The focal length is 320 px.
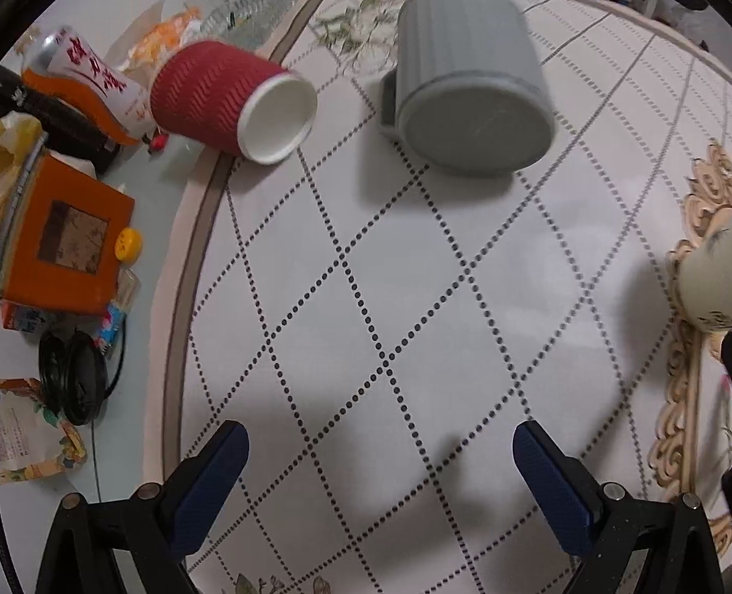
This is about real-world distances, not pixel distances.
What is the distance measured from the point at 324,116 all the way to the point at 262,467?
23.2 cm

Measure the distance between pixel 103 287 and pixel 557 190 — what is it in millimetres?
347

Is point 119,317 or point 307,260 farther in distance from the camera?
point 119,317

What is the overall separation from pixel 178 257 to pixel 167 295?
2.9 cm

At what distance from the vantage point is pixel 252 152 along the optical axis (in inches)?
6.74

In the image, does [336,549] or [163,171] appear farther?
[163,171]

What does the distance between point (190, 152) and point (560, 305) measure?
30.2 cm

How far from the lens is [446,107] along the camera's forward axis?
0.377ft

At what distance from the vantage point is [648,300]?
130 mm

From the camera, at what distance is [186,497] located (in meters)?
0.061

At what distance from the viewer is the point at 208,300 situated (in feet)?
0.627

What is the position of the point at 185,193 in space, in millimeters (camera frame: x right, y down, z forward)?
(-142, -85, 216)

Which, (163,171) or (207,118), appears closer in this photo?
(207,118)

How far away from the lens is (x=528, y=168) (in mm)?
161

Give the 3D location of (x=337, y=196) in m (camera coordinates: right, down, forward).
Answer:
(-0.017, -0.059, 0.184)

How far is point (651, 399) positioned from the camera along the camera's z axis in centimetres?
11.9

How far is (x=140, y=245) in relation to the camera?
227 millimetres

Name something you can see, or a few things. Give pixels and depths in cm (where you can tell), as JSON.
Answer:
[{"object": "red ribbed paper cup", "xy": [230, 106], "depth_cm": 14.6}, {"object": "black cable coil", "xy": [75, 382]}, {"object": "grey mug", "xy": [468, 78], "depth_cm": 9.9}, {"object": "orange box", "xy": [63, 237]}]
